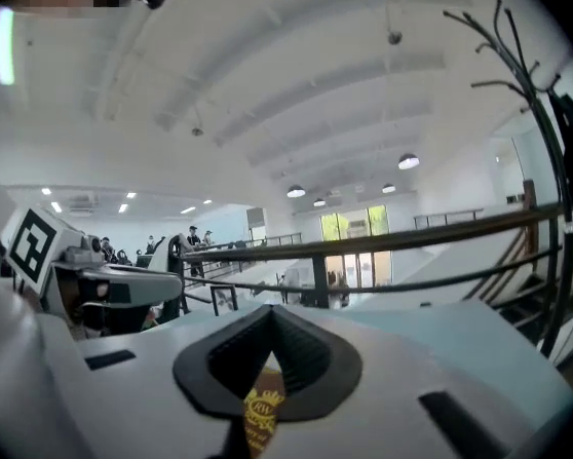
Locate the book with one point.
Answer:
[263, 414]

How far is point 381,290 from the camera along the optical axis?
617mm

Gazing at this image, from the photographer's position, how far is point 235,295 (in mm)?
567

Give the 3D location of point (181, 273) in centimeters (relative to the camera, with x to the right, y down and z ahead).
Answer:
(-60.6, 25.9, 76.3)

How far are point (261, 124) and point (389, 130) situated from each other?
3541mm

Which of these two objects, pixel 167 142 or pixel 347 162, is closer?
pixel 167 142

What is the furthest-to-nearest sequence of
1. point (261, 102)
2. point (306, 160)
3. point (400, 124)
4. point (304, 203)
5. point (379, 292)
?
point (304, 203) → point (306, 160) → point (400, 124) → point (261, 102) → point (379, 292)

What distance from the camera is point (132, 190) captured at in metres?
2.01

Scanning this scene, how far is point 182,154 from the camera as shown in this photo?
9.371 ft

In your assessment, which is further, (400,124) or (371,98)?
(400,124)

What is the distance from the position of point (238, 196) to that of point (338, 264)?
5.18 meters

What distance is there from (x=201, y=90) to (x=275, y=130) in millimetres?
2101

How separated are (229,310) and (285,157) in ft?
16.62

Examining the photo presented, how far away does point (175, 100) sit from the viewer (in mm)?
1855

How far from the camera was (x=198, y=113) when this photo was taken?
2.42 m

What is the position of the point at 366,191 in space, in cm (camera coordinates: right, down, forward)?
(329.4, -155.3, 600.9)

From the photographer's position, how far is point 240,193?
4.70 meters

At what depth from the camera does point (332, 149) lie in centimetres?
451.4
